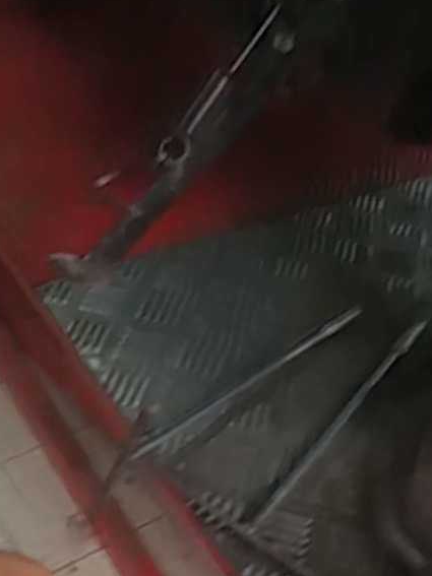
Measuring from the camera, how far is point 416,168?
0.874 metres

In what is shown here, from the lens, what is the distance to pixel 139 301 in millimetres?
661

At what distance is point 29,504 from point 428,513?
646mm

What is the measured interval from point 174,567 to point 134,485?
13.1 cm

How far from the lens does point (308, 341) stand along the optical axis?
0.636 m

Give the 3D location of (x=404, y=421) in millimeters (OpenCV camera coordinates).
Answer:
(144, 102, 582)

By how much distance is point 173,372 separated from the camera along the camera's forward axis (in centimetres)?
60.6

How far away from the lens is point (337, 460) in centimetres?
54.5

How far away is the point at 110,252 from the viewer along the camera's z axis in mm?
512

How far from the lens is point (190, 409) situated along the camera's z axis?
22.07 inches

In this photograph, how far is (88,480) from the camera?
1042 millimetres

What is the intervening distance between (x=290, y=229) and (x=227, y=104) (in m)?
0.289

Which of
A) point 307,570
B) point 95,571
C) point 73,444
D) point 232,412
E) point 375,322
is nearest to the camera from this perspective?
point 307,570

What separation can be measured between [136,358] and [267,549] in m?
0.198

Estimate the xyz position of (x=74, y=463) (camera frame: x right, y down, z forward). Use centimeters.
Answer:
(-19.9, 24.8, 106.3)

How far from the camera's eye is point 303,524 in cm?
50.3

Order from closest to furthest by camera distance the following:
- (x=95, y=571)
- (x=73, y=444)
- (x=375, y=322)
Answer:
(x=375, y=322) → (x=95, y=571) → (x=73, y=444)

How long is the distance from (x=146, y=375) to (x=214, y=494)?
122 mm

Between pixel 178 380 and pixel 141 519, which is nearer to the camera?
pixel 178 380

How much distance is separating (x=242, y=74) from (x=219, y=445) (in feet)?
0.851

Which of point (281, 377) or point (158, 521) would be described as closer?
point (281, 377)

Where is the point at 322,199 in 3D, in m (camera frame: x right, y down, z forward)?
(0.106, -0.087, 0.774)
